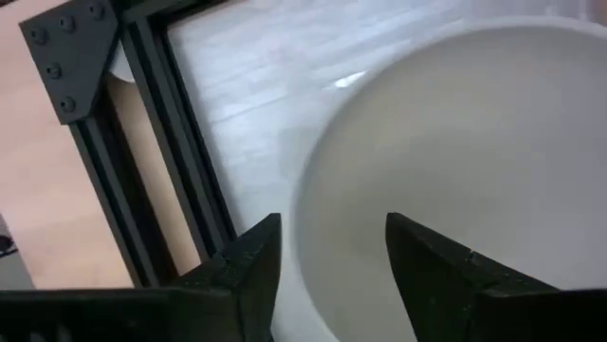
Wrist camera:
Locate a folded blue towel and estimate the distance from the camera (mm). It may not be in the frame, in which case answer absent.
absent
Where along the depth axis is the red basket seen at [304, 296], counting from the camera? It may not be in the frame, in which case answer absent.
absent
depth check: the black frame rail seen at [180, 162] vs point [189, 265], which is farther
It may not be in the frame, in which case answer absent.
Point [189, 265].
